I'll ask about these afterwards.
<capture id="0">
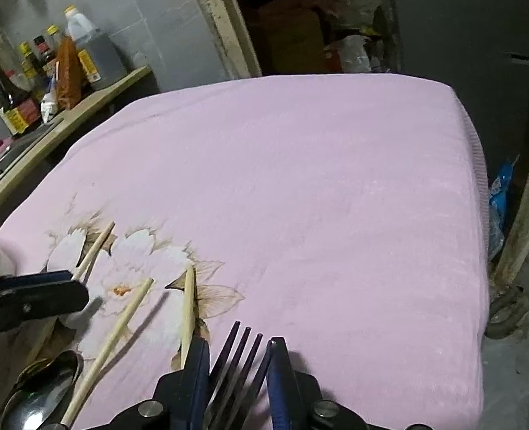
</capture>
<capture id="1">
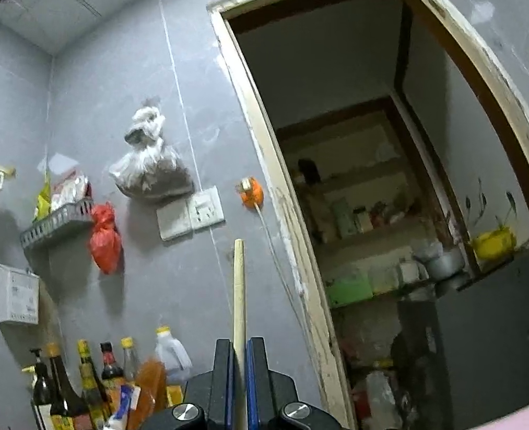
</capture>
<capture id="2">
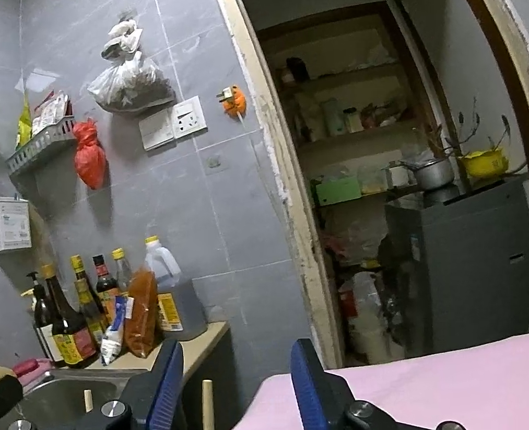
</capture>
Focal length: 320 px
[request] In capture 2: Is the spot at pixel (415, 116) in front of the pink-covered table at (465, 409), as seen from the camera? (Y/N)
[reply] N.
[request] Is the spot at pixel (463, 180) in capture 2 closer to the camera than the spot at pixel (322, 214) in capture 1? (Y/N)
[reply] Y.
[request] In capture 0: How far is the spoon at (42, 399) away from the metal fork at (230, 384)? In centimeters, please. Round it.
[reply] 10 cm.
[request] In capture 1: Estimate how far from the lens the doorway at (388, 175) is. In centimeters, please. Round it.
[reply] 202 cm.
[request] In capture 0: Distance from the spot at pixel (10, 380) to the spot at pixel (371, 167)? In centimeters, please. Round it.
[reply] 27 cm.
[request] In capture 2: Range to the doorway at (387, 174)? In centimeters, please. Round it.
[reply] 182 cm.
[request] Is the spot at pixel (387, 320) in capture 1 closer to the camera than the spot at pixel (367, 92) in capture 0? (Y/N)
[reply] N.
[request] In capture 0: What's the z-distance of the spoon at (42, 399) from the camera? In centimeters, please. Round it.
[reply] 11 cm.
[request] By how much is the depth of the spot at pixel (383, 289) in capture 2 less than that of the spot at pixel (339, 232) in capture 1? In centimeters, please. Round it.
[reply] 33 cm.
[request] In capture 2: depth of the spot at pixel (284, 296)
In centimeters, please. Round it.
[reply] 73 cm.
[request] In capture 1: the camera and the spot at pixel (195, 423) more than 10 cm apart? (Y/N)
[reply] N.
